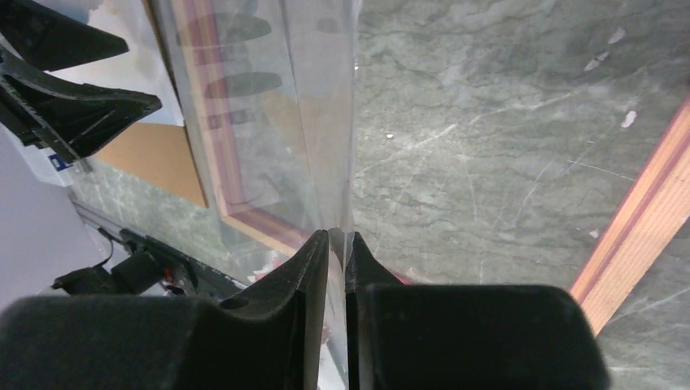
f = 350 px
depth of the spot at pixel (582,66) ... 165 millimetres.
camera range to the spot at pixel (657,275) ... 192 millimetres.
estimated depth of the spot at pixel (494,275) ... 250 millimetres.
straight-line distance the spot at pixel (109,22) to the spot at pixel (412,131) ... 331 millimetres.
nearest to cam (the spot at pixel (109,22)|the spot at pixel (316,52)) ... The spot at pixel (316,52).
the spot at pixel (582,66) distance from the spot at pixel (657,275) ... 124 millimetres.
